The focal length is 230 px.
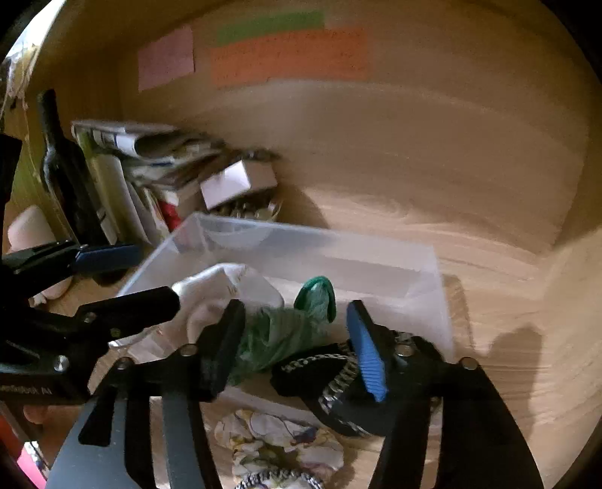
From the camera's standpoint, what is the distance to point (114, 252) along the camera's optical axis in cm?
13.0

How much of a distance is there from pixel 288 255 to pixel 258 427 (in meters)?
0.17

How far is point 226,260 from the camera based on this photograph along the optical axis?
0.28m

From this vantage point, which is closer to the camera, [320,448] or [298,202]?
[320,448]

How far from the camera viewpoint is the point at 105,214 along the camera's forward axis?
0.788ft

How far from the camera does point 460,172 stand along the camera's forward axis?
8.06 inches

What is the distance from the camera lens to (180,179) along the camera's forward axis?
0.795 ft

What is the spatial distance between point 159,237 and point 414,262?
34.0 cm

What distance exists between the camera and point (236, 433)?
0.13 meters

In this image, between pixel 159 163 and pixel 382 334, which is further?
pixel 159 163

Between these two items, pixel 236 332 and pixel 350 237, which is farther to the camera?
pixel 350 237

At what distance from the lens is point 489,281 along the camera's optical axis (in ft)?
0.78

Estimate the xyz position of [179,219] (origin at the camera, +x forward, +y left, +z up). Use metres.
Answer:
(0.272, 0.148, 0.039)

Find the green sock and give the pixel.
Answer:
(286, 327)

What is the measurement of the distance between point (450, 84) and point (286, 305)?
296mm

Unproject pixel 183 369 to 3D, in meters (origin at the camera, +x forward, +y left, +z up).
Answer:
(0.065, 0.038, -0.041)

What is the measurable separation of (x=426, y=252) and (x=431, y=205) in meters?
0.09

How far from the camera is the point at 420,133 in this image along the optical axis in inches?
7.95
